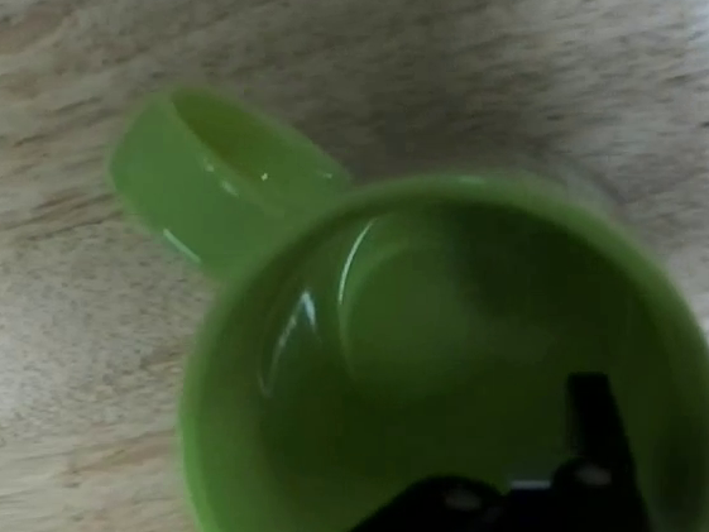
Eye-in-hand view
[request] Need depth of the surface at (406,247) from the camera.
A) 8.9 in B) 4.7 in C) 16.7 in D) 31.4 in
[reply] A)
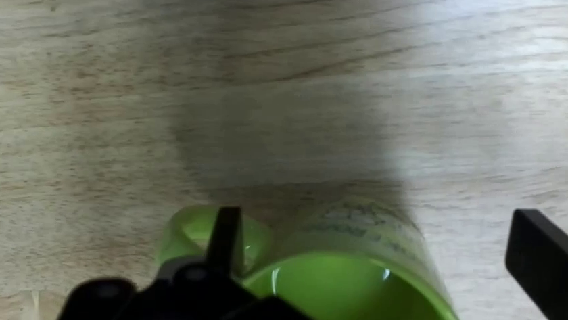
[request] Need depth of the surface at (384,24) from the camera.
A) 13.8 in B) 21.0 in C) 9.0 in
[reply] C)
